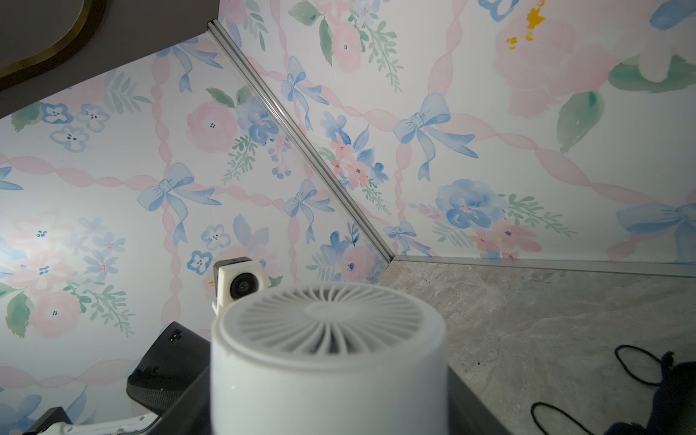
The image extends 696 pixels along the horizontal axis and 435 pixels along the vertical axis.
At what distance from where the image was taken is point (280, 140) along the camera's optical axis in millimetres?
860

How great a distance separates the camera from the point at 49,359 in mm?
546

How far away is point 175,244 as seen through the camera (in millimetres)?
679

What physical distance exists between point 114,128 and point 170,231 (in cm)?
28.3

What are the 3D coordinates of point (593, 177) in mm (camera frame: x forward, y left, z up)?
(366, -393, 57)

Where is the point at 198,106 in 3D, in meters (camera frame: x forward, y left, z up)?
(0.744, 0.408, 0.315)

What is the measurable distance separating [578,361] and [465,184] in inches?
12.97

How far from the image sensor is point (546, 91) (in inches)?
13.61

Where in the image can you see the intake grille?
(331, 320)

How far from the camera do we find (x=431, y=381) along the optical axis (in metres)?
0.07

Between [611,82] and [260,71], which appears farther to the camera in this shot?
[260,71]

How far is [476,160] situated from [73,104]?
3.113 feet

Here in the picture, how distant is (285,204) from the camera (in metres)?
0.84

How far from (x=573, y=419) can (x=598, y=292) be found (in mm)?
218

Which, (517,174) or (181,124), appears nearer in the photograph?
(517,174)

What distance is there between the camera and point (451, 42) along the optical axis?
15.55 inches

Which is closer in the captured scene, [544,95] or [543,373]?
[544,95]

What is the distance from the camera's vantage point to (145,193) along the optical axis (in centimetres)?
65.6
